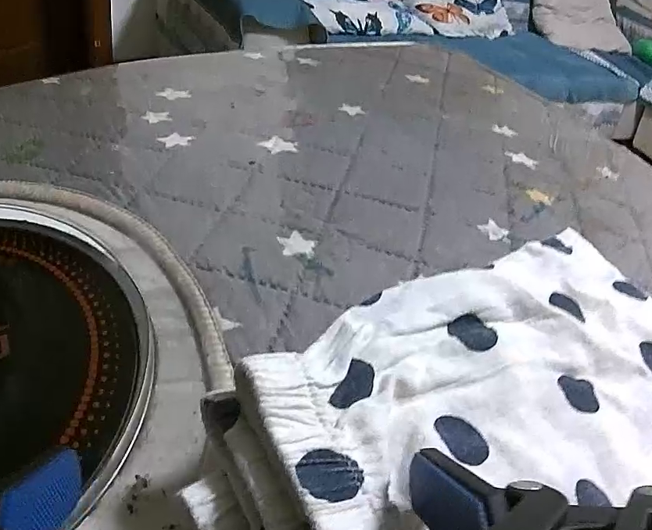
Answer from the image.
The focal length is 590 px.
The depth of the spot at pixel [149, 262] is 282 millimeters.
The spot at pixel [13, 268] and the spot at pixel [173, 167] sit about 126 millimeters from each other.
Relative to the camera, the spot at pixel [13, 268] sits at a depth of 265 millimeters.
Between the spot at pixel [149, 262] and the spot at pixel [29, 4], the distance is 2210 millimeters.
